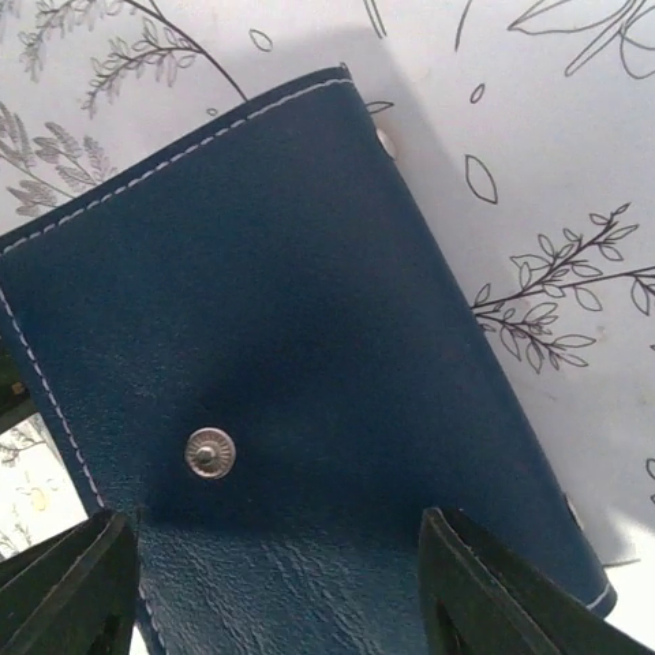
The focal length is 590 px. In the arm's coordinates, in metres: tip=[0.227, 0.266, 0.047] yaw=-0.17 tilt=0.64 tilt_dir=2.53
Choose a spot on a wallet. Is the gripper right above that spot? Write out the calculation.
Wallet: at (272, 392)
Where the gripper would land: (309, 521)
Gap right in the image: about -0.008 m
Gap up in the image: about 0.022 m
Image right, in the arm's axes = (cos(yaw), sin(yaw)) = (cos(-0.17), sin(-0.17)) = (0.986, -0.169)
Image up, in the arm's axes = (-sin(yaw), cos(yaw)) = (0.169, 0.986)
Move = gap right * image right + gap up * image up = -0.008 * (0.986, -0.169) + 0.022 * (0.169, 0.986) = (-0.004, 0.023) m
Target = tip + move = (0.227, 0.266) + (-0.004, 0.023) = (0.223, 0.289) m
Distance to move = sqrt((-0.004)^2 + 0.023^2) = 0.023 m
Lined up (within 0.02 m)? 0.023 >= 0.02, so no
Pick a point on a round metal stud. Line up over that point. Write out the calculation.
Round metal stud: at (212, 444)
Where the gripper would land: (309, 521)
Gap right in the image: about -0.016 m
Gap up in the image: about 0.012 m
Image right, in the arm's axes = (cos(yaw), sin(yaw)) = (cos(-0.17), sin(-0.17)) = (0.986, -0.169)
Image up, in the arm's axes = (-sin(yaw), cos(yaw)) = (0.169, 0.986)
Move = gap right * image right + gap up * image up = -0.016 * (0.986, -0.169) + 0.012 * (0.169, 0.986) = (-0.014, 0.015) m
Target = tip + move = (0.227, 0.266) + (-0.014, 0.015) = (0.213, 0.281) m
Distance to move = sqrt((-0.014)^2 + 0.015^2) = 0.021 m
Already lined up (within 0.02 m)? 0.021 >= 0.02, so no
